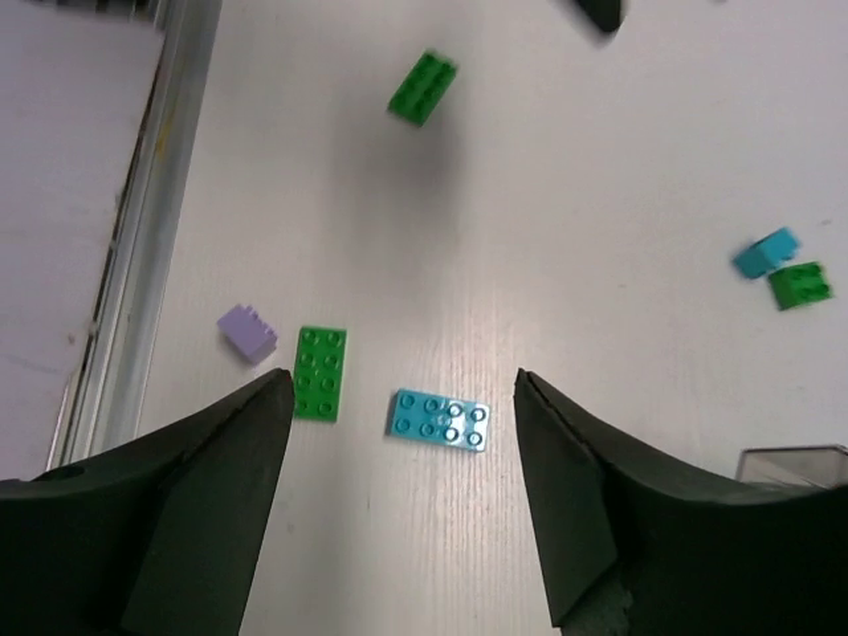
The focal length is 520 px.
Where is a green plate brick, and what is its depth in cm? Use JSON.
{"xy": [319, 363], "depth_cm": 35.9}
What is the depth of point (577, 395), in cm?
38.0
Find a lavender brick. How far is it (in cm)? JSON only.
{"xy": [248, 334], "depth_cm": 33.5}
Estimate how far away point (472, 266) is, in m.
0.397
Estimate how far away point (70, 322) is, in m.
0.349
